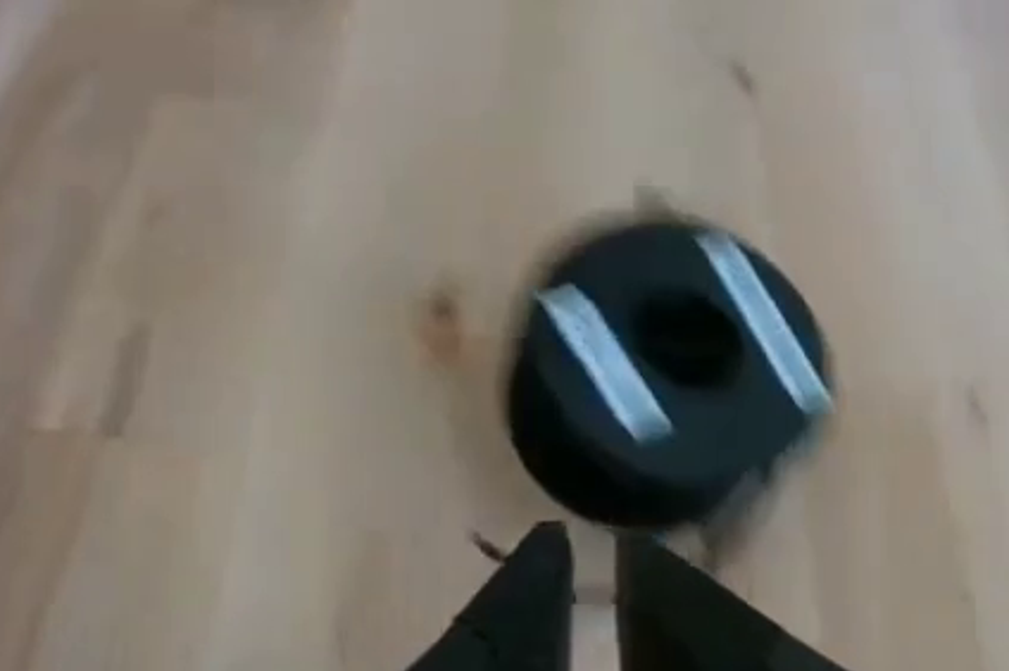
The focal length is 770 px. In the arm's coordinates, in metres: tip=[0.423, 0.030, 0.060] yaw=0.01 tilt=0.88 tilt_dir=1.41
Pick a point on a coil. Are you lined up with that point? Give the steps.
Coil: pixel (669, 372)
Going straight down, the gripper lands at: (515, 652)
Offset right in the picture ≈ 0.026 m
Offset up in the picture ≈ 0.051 m
Picture right, in the arm's axes = (cos(yaw), sin(yaw)) = (cos(0.01), sin(0.01)) = (1.000, 0.010)
Picture up, in the arm's axes = (-sin(yaw), cos(yaw)) = (-0.010, 1.000)
Move = offset right × picture right + offset up × picture up = 0.026 × (1.000, 0.010) + 0.051 × (-0.010, 1.000) = (0.025, 0.051) m
New position = tip + move = (0.423, 0.030) + (0.025, 0.051) = (0.448, 0.081) m
Length of the move = √(0.025² + 0.051²) = 0.057 m
Lined up (within 0.02 m)? 0.057 ≥ 0.02, so no
